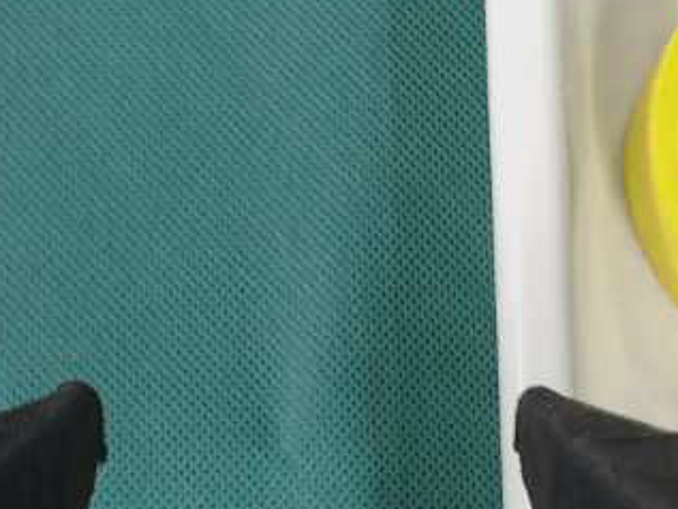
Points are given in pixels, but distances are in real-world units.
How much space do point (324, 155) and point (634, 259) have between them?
0.05 m

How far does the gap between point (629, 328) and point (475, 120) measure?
0.04 meters

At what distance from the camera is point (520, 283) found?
0.601ft

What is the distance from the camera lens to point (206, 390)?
0.734 ft

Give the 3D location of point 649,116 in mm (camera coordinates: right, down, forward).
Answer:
(48, -21, 219)

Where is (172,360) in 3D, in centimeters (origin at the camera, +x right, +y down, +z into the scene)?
(-2.7, 1.7, 22.5)

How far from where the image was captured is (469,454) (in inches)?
8.76

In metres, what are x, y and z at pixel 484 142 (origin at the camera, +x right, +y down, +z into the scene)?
(0.024, -0.019, 0.237)

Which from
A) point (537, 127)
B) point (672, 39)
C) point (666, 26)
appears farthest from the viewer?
point (666, 26)

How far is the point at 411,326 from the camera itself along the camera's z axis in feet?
0.75

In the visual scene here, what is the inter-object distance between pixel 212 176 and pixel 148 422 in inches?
1.67

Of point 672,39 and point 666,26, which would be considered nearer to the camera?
point 672,39

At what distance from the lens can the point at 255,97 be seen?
0.24 meters

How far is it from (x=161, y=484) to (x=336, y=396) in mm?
31

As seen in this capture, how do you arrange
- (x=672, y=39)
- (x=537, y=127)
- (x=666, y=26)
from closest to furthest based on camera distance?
(x=537, y=127) → (x=672, y=39) → (x=666, y=26)

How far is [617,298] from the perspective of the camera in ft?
0.75

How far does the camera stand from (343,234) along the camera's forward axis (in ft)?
0.76

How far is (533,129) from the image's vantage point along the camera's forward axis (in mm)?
190

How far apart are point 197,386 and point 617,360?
0.224ft

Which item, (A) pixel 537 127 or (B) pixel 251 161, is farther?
(B) pixel 251 161

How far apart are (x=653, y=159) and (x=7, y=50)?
0.11 metres

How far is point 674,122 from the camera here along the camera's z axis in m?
0.22
